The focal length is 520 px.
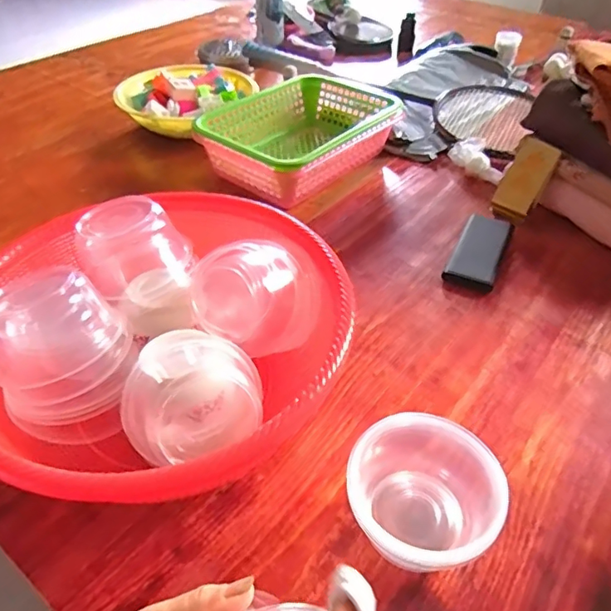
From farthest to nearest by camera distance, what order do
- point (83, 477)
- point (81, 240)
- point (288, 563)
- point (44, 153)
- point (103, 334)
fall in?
point (44, 153) > point (81, 240) > point (103, 334) > point (288, 563) > point (83, 477)

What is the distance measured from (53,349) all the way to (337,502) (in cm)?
27.3

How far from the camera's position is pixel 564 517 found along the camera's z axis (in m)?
0.443

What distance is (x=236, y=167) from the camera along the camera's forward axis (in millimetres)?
799

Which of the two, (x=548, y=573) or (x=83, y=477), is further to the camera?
(x=548, y=573)

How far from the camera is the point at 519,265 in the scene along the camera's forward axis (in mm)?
691

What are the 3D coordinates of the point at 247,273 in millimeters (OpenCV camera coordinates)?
(-57, -31, 514)

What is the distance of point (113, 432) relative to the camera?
0.482 metres

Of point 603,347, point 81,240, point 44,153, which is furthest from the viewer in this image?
point 44,153

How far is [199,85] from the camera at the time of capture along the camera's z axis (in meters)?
0.967

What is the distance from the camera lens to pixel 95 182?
886 mm

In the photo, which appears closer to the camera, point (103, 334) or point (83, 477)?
point (83, 477)

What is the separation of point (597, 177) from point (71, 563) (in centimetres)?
75.0

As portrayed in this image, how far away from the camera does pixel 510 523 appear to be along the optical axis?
0.442 meters

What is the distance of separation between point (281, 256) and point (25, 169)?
582mm

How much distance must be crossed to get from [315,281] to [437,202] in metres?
0.368

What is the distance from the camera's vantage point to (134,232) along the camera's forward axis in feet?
1.663

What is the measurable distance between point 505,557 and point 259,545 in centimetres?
20.0

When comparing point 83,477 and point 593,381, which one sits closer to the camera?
point 83,477

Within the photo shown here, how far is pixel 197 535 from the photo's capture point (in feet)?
1.418

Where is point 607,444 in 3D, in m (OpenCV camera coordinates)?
(0.283, 0.130, 0.490)

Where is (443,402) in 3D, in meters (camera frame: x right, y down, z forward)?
(0.140, 0.098, 0.530)

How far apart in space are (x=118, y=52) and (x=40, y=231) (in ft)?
3.237
